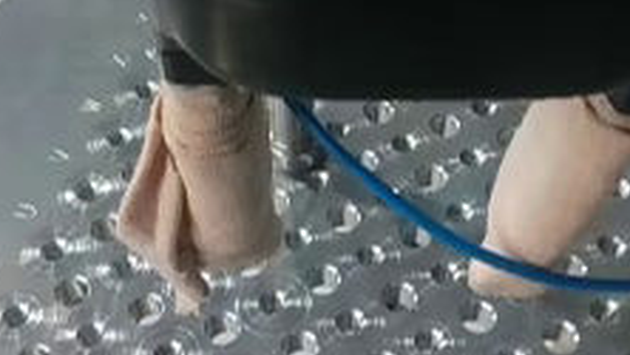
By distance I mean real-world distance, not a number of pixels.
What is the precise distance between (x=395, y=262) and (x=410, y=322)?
0.058 ft

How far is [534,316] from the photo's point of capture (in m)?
0.212

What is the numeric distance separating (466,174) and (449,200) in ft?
0.035

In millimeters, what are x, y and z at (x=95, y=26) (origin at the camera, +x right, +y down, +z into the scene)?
(-71, -49, 282)

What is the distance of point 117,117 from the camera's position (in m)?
0.257

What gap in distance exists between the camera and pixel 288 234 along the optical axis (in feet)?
0.755

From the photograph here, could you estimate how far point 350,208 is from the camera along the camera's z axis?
0.235 meters

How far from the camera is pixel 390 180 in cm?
23.9

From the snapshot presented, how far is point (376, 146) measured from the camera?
248mm

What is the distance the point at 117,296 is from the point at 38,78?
0.085 metres

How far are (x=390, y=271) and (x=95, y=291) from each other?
75 mm

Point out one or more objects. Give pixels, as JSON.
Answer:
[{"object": "cable", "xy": [591, 282]}]

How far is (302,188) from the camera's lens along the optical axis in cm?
23.9

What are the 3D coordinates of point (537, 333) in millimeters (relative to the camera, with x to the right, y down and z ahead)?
(54, 38, 209)

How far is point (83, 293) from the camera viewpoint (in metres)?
0.220

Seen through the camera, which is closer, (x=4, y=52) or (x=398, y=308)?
(x=398, y=308)

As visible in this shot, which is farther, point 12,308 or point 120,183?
point 120,183

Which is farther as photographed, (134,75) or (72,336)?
(134,75)
